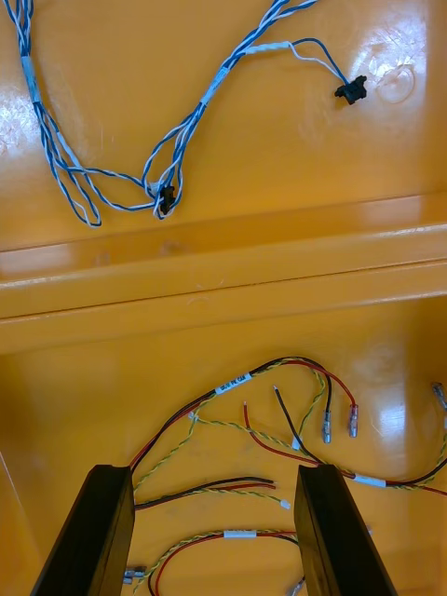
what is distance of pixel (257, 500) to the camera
25.8 cm
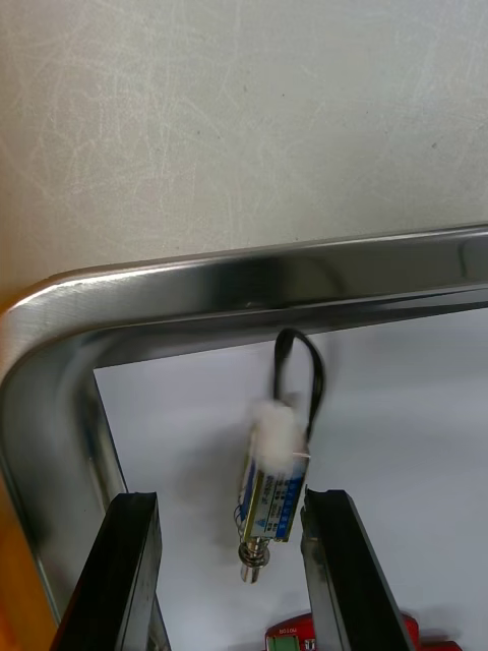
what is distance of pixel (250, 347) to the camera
11.0 cm
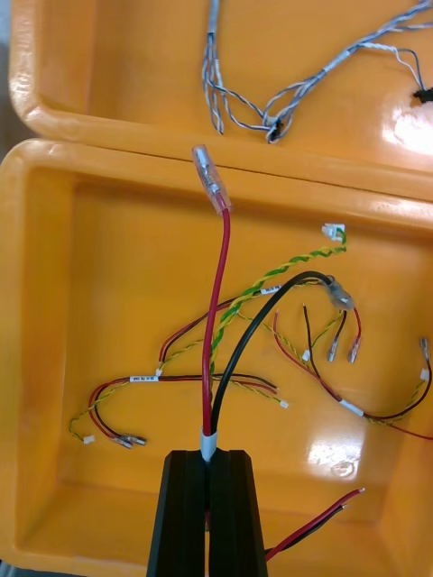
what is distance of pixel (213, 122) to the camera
25.0 cm
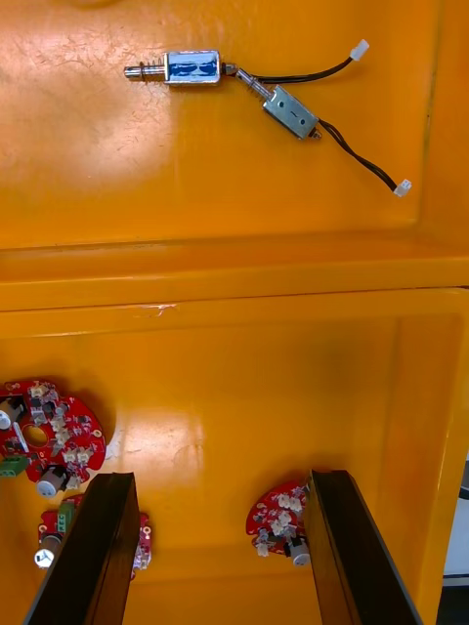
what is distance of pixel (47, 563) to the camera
29.9 cm
